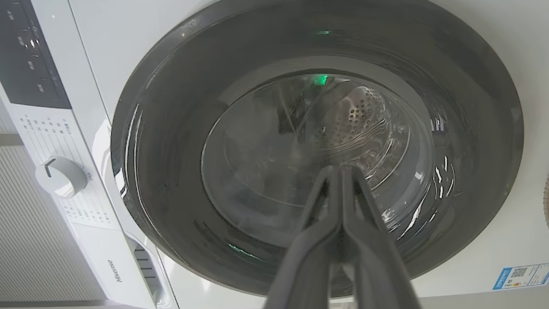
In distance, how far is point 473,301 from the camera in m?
0.884

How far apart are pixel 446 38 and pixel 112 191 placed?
436 mm

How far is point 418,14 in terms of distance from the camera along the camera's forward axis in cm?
28.2

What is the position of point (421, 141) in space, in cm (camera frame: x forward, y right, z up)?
(42.5, 19.0, 1.7)

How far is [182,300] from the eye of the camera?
0.608 m

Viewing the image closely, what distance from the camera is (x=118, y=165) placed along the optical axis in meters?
0.390

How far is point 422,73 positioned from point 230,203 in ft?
1.011

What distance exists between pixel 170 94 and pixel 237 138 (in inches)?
4.42

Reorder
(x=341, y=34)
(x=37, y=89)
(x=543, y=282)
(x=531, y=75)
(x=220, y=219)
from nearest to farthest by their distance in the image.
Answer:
(x=341, y=34) → (x=531, y=75) → (x=37, y=89) → (x=220, y=219) → (x=543, y=282)

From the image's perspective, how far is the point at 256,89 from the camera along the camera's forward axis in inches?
14.65

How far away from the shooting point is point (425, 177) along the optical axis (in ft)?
1.473

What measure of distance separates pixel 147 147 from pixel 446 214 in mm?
378

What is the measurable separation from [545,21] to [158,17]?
401mm

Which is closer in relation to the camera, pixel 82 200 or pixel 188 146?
pixel 188 146

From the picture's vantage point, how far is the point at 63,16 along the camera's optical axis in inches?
14.17

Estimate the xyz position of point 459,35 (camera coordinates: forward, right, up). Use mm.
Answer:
(290, 168, 110)

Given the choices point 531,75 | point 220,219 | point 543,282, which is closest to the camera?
point 531,75

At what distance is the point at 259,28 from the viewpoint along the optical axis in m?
0.308

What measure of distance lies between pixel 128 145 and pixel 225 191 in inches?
5.95

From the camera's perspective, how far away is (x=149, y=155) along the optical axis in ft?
1.278

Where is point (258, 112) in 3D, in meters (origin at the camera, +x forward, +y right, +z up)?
(0.426, -0.020, 0.051)

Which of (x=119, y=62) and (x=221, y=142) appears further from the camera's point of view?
(x=221, y=142)
